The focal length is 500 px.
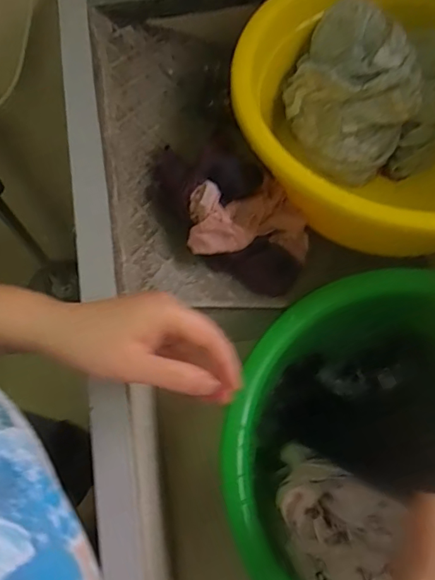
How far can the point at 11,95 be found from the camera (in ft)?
2.273

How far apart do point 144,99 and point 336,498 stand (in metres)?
0.435

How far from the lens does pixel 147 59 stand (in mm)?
565

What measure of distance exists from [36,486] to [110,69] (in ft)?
1.400

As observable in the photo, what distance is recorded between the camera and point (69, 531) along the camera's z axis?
0.271m

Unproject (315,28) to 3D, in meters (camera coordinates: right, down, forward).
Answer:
(0.109, -0.290, 0.568)

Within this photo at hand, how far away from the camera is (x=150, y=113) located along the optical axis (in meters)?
0.535

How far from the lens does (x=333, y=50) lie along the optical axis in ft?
1.775

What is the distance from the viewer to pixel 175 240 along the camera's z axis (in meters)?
0.482

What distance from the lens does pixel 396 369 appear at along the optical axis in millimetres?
497

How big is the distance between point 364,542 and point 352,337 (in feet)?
0.760

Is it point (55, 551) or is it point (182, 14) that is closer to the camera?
point (55, 551)

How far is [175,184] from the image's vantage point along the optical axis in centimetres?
48.0

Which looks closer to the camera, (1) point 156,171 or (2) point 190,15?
(1) point 156,171

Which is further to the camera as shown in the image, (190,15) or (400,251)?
(190,15)

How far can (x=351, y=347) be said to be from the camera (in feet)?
1.887

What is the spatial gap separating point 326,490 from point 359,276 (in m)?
0.216

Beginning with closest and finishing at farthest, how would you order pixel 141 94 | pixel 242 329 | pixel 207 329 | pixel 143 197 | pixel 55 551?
1. pixel 55 551
2. pixel 207 329
3. pixel 143 197
4. pixel 141 94
5. pixel 242 329

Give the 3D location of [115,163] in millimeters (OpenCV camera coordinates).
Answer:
(-100, -123, 491)

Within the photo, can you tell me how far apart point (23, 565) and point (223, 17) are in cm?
58.7

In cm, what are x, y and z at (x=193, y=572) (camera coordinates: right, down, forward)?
(-3.0, 34.8, 60.6)

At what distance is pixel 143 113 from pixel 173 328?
11.57 inches

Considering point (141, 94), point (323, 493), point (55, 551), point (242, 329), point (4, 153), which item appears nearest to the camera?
point (55, 551)
